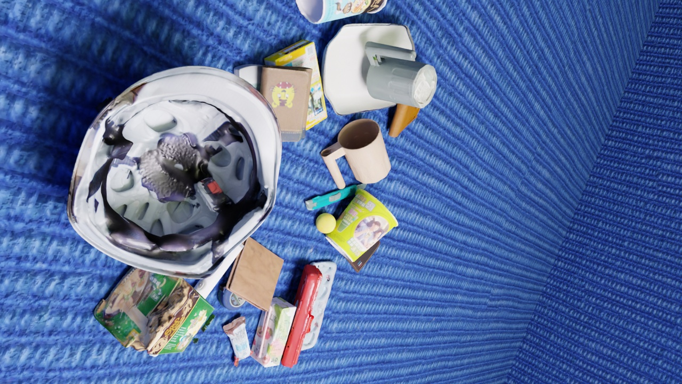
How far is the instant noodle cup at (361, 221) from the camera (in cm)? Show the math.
Opposite edges: (381, 203), (337, 250)
Physical span across the view ≈ 13.3 cm
Apparent span = sqrt((381 - 337)^2 + (250 - 203)^2) = 64 px
Focal length ≈ 490 px
Depth = focal length * physical span / apparent span = 490 * 13.3 / 64 = 101.8 cm
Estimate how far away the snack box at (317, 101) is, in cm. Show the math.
Opposite edges: (283, 48), (326, 118)
Physical span across the view ≈ 13.7 cm
Apparent span = sqrt((326 - 283)^2 + (118 - 48)^2) = 82 px
Depth = focal length * physical span / apparent span = 490 * 13.7 / 82 = 81.9 cm
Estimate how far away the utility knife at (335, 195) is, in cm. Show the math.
Opposite edges: (305, 206), (366, 186)
Physical span across the view ≈ 13.0 cm
Apparent span = sqrt((366 - 305)^2 + (206 - 186)^2) = 64 px
Depth = focal length * physical span / apparent span = 490 * 13.0 / 64 = 99.5 cm
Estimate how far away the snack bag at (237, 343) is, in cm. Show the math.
Opposite edges: (234, 319), (246, 357)
Physical span across the view ≈ 7.5 cm
Apparent span = sqrt((246 - 234)^2 + (357 - 319)^2) = 40 px
Depth = focal length * physical span / apparent span = 490 * 7.5 / 40 = 91.9 cm
